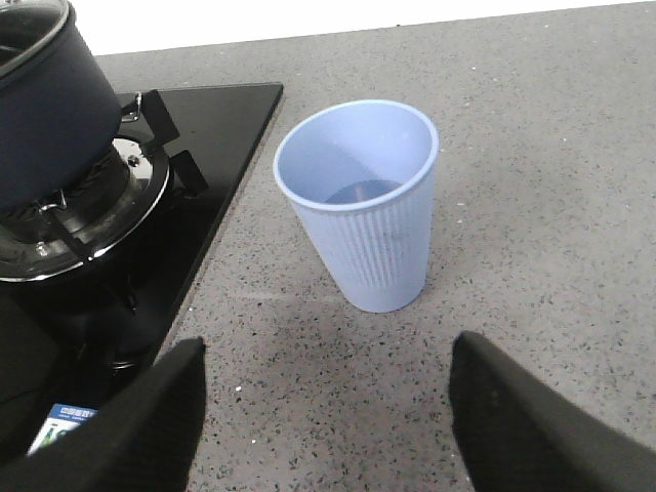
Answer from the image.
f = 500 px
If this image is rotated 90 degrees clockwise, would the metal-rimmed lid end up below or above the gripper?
above
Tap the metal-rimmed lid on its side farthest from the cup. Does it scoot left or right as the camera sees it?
right
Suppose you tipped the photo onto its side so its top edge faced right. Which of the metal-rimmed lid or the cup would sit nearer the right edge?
the metal-rimmed lid
